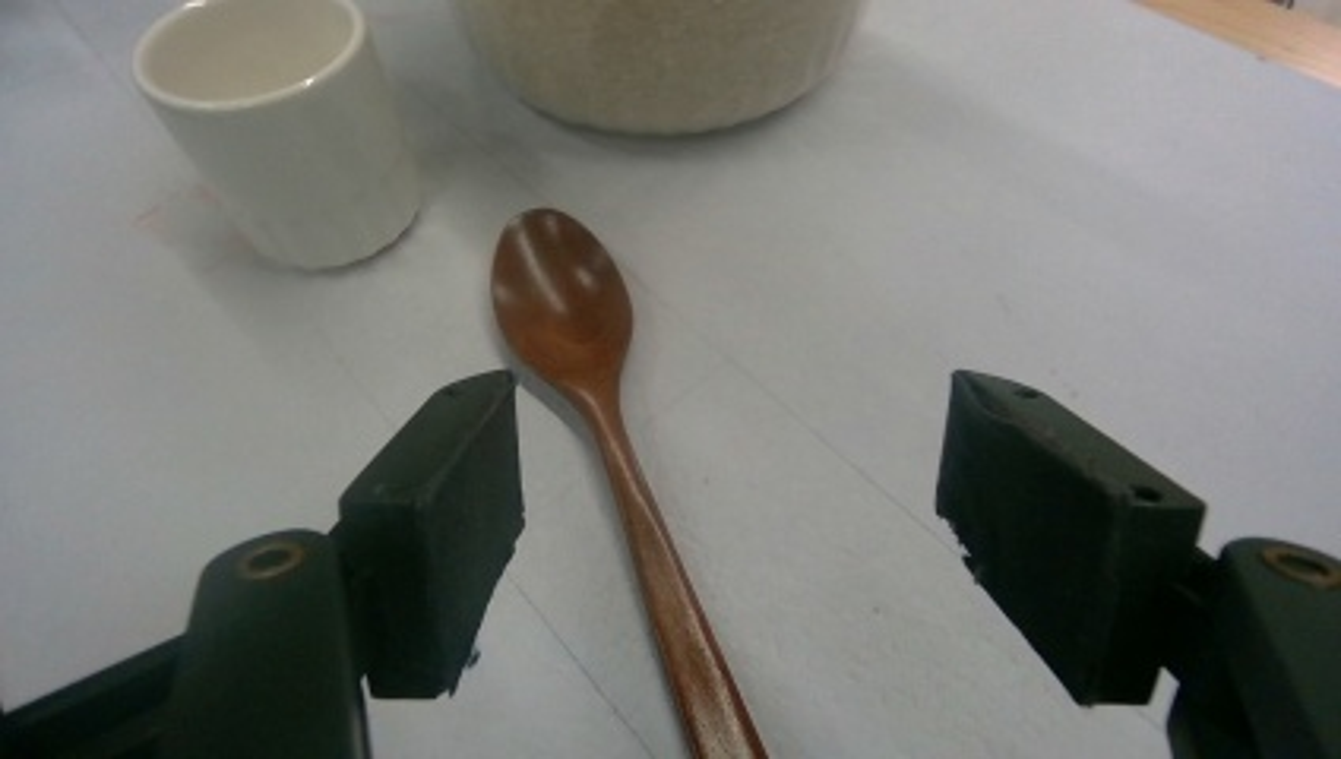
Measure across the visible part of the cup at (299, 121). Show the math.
Physical size ≈ 5.8 cm
Endpoints: (196, 164), (386, 86)
Apparent size = √((386 − 196)² + (164 − 86)²) = 205 px
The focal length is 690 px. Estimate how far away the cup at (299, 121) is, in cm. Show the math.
Distance = focal length × physical size / apparent size = 690 × 5.8 / 205 = 19.5 cm
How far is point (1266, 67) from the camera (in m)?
0.307
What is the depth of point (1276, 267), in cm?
24.5
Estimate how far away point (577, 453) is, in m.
0.202
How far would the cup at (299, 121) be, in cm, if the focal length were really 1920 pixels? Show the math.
Distance = focal length × physical size / apparent size = 1920 × 5.8 / 205 = 54.3 cm
